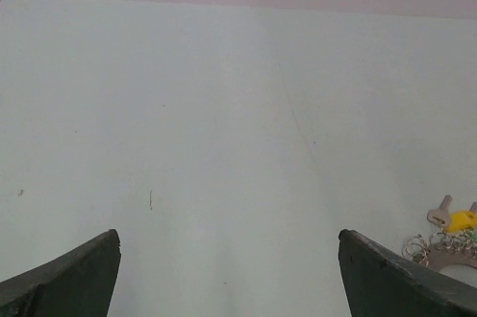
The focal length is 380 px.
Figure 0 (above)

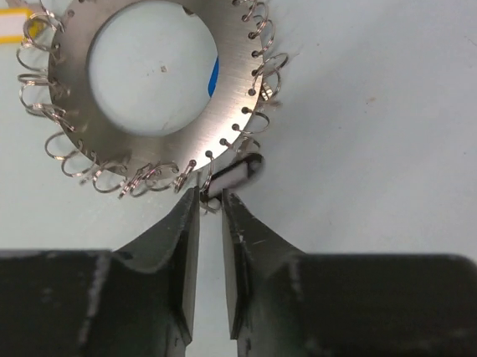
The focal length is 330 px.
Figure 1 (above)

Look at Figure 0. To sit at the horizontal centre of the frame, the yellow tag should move left.
